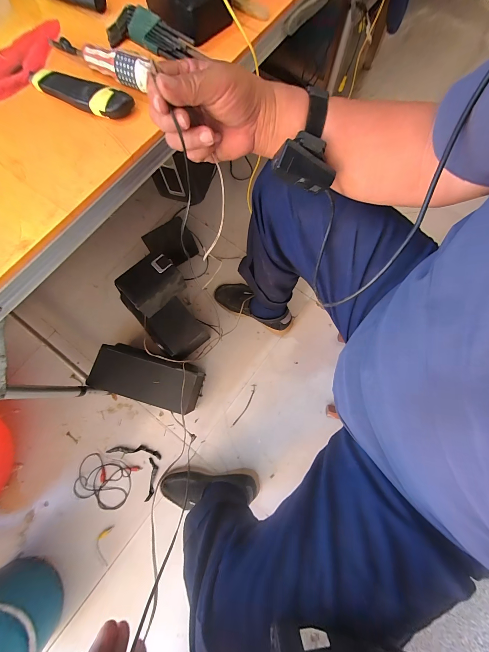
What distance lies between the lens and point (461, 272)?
179 millimetres

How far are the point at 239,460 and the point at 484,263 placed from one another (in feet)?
2.394

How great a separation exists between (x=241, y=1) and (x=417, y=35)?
123.9 centimetres

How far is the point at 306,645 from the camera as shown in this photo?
0.206 m

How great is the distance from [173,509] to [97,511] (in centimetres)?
20.6

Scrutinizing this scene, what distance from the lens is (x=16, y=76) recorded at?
0.343 metres

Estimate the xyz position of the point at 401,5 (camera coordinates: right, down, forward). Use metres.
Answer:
(0.488, -0.996, 0.766)

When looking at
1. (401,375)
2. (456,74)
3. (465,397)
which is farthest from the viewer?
(456,74)

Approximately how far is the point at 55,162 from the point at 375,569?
1.970 feet

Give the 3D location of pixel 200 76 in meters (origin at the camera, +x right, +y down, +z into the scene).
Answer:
(-0.039, -0.220, 0.218)

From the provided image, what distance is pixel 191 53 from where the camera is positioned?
34.6cm

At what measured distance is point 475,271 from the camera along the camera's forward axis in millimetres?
168

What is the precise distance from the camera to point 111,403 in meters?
0.740

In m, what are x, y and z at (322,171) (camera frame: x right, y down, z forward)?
(0.086, -0.172, 0.274)

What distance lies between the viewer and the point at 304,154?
266 mm

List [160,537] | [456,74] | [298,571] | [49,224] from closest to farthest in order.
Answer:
[298,571]
[49,224]
[160,537]
[456,74]

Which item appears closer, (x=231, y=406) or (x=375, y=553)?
(x=375, y=553)

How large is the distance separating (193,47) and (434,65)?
1.385m

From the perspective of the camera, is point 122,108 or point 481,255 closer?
point 481,255

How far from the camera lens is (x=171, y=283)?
0.630 meters

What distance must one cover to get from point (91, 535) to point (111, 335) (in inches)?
21.27

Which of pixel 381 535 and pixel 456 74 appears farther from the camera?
pixel 456 74

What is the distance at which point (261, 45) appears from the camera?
37.8cm
